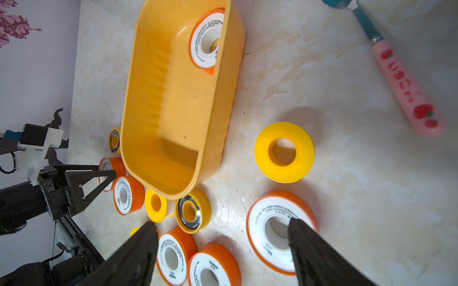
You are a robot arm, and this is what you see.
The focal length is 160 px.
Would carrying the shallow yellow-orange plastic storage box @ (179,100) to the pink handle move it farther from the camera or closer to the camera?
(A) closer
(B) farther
A
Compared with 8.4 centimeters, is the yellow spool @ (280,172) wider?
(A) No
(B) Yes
A
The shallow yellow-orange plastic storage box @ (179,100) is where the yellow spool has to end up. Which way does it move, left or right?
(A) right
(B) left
B
